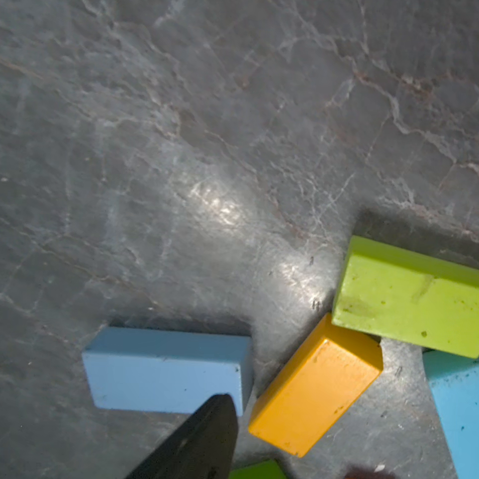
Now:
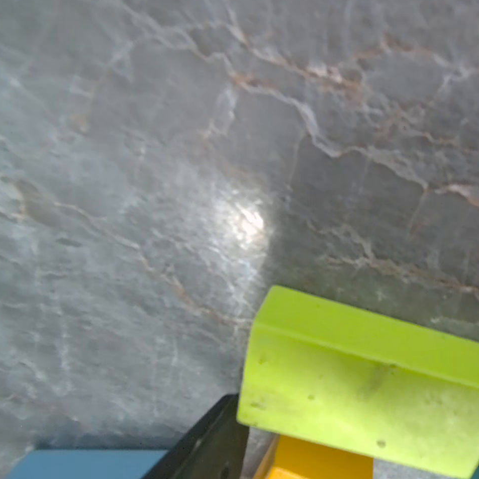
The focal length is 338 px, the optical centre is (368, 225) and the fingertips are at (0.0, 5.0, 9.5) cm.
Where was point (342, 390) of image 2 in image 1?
[403, 296]
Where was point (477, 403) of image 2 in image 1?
out of view
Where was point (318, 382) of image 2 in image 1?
[388, 291]
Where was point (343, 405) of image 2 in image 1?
[402, 307]
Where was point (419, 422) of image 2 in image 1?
[449, 318]
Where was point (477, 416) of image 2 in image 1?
out of view
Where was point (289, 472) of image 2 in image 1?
[335, 344]
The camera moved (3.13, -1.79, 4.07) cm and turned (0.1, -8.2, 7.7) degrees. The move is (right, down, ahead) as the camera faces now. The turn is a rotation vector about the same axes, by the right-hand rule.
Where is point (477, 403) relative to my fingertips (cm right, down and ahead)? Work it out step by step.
Same point in image 1: out of view, so can't triangulate
Estimated depth ≈ 7.6 cm
Right of the camera ≈ 2.4 cm
Down from the camera ≈ 3.8 cm
Offset = (right, down, depth) - fingertips = (2.4, 3.8, 7.6) - (0.0, 5.0, 9.5) = (2.4, -1.2, -1.9) cm
Would closing now pinch that exact spot? no
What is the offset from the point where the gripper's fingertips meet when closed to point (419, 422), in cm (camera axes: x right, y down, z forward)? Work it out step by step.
Same point in image 1: (449, 318)
Lens distortion: small
With the camera's turn undone = (449, 318) rotated by (-0.1, 8.2, -7.7) degrees = (515, 308)
Shift in y = 308 - 422 = -114 px
Pixels from centre = 308 - 225 = 83 px
Depth = (focal length · move down - pixels from centre · move ahead) / shift = (338 · (-1.79) - 83 · 4.07) / (-114) = (-605.02 - 337.81) / (-114) = -942.83 / (-114) = 8.3 cm
Right of the camera ≈ 1.3 cm
Down from the camera ≈ 4.5 cm
Offset = (right, down, depth) - fingertips = (1.3, 4.5, 8.3) - (0.0, 5.0, 9.5) = (1.3, -0.5, -1.2) cm
Would closing now pinch that exact spot? maybe
